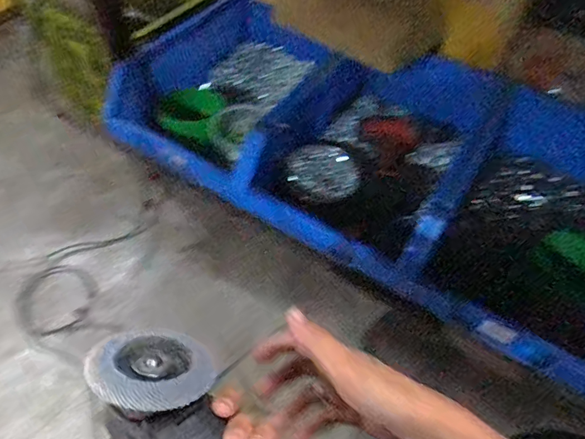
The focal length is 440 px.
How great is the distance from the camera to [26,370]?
74.1cm

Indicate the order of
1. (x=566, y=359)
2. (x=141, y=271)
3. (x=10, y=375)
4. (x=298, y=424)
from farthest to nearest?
(x=141, y=271) > (x=10, y=375) > (x=566, y=359) > (x=298, y=424)

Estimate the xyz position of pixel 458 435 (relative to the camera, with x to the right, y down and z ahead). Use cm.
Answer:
(11.7, 15.3, 31.4)

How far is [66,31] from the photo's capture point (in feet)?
3.017

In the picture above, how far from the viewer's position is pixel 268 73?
3.168ft

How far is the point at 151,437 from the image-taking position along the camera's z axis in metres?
0.307

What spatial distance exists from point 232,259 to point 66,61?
568 mm

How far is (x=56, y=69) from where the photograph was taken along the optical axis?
0.954m

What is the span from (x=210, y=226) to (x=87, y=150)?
38.1 cm

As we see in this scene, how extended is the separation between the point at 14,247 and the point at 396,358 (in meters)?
0.767

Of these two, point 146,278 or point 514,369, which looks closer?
point 514,369

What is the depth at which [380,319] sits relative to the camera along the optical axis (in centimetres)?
74.2

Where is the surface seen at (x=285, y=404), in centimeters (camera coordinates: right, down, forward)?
(-0.6, 17.2, 41.3)

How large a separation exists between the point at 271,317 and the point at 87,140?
1.906ft

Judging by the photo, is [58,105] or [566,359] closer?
[566,359]

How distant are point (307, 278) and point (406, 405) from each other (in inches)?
19.06

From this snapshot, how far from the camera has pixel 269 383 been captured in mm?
418

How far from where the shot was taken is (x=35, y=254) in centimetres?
88.8

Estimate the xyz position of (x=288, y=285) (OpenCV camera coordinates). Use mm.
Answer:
(-7, 123, 826)

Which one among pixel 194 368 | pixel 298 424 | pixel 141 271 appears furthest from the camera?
pixel 141 271

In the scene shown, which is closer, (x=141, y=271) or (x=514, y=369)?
(x=514, y=369)

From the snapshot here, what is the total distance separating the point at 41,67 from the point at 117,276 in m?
0.488

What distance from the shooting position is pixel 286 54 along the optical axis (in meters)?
0.942
